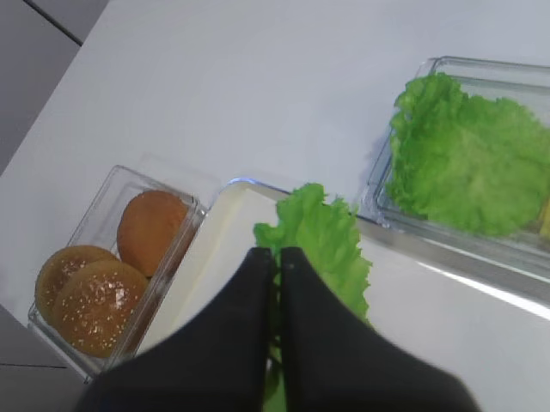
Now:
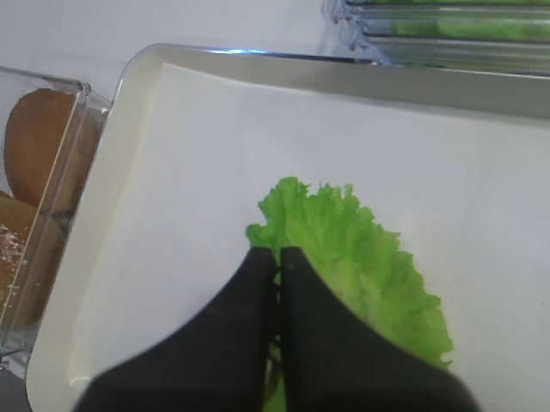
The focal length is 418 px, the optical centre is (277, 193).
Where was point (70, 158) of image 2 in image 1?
[176, 244]
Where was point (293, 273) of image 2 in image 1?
on the gripper
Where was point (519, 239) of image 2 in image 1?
[463, 351]
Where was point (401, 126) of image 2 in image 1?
[400, 265]
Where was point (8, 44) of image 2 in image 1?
[122, 139]
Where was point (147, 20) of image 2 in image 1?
[235, 151]
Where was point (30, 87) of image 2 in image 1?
[148, 186]
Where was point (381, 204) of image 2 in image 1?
[382, 314]
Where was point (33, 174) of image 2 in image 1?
[141, 248]
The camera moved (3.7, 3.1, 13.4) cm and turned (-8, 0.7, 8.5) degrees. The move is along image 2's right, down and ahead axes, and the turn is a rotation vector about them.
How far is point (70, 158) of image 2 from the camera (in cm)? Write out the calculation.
Same point in image 1: (176, 244)
Lens distortion: small
With the camera's turn undone = (176, 244) rotated by (8, -0.7, -8.5) degrees = (176, 200)
Shift in x = 176 − 70 = 106 px
Pixels from centre = 176 − 277 = -101 px
Depth = (focal length × move right − pixels from centre × move ahead) / shift = (418 × 3.7 − (-101) × 13.4) / 106 = (1546.6 − (-1353.4)) / 106 = 2900 / 106 = 27.4 cm
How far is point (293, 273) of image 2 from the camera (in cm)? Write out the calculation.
Same point in image 1: it moves with the camera, so can't triangulate
Depth ≈ 9.9 cm
